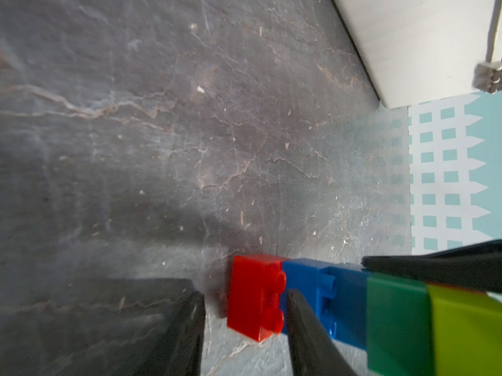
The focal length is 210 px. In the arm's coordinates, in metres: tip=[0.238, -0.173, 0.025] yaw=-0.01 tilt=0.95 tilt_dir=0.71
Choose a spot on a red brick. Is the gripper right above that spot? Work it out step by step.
Red brick: at (255, 295)
Going straight down, the gripper lands at: (219, 293)
Gap right in the image ≈ 0.007 m
Gap up in the image ≈ 0.002 m
Image right, in the arm's axes = (cos(yaw), sin(yaw)) = (cos(-0.01), sin(-0.01)) = (1.000, -0.010)
Image up, in the arm's axes = (-sin(yaw), cos(yaw)) = (0.010, 1.000)
Move = gap right × image right + gap up × image up = 0.007 × (1.000, -0.010) + 0.002 × (0.010, 1.000) = (0.007, 0.002) m
Target = tip + move = (0.238, -0.173) + (0.007, 0.002) = (0.245, -0.171) m
Distance to move = √(0.007² + 0.002²) = 0.007 m
Lined up (within 0.02 m)? 0.007 < 0.02, so yes
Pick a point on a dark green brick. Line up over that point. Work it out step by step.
Dark green brick: at (398, 324)
Going straight down, the gripper lands at: (219, 293)
Gap right in the image ≈ 0.030 m
Gap up in the image ≈ -0.001 m
Image right, in the arm's axes = (cos(yaw), sin(yaw)) = (cos(-0.01), sin(-0.01)) = (1.000, -0.010)
Image up, in the arm's axes = (-sin(yaw), cos(yaw)) = (0.010, 1.000)
Move = gap right × image right + gap up × image up = 0.030 × (1.000, -0.010) + (-0.001) × (0.010, 1.000) = (0.030, -0.001) m
Target = tip + move = (0.238, -0.173) + (0.030, -0.001) = (0.268, -0.174) m
Distance to move = √(0.030² + (-0.001)²) = 0.030 m
Lined up already (within 0.02 m)? 0.030 ≥ 0.02, so no
